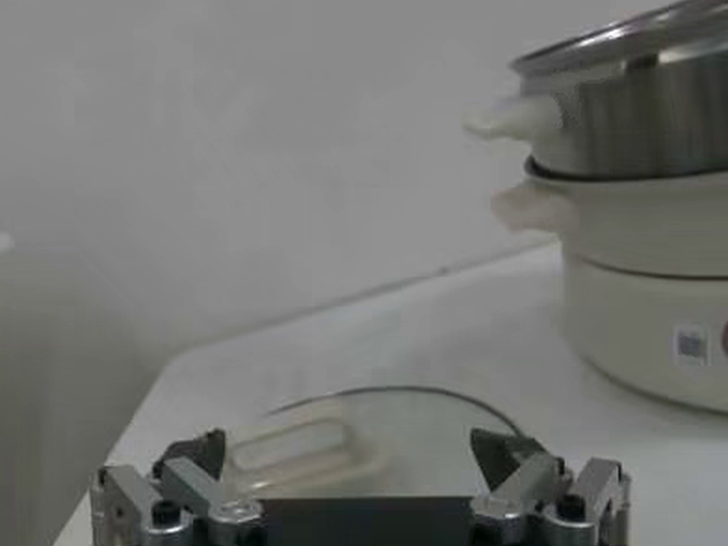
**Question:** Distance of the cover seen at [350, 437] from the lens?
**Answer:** Depth: 36.7 centimeters.

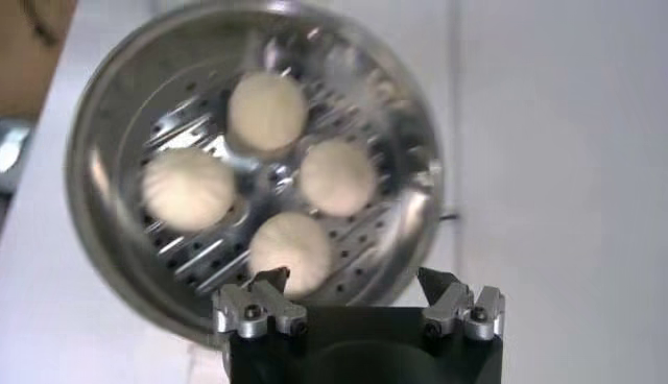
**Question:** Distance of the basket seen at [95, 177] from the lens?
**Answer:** Depth: 26.4 centimeters.

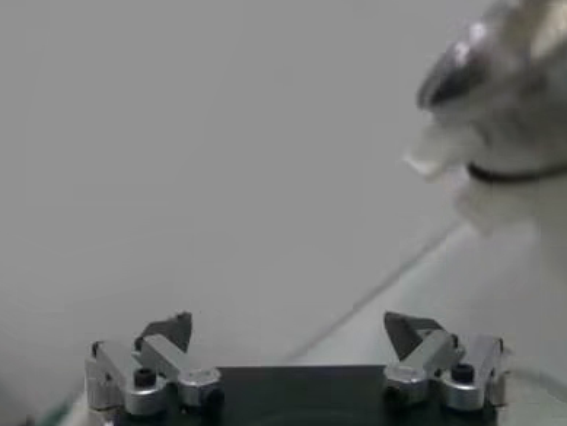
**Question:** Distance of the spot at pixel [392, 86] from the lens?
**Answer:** Depth: 64.6 centimeters.

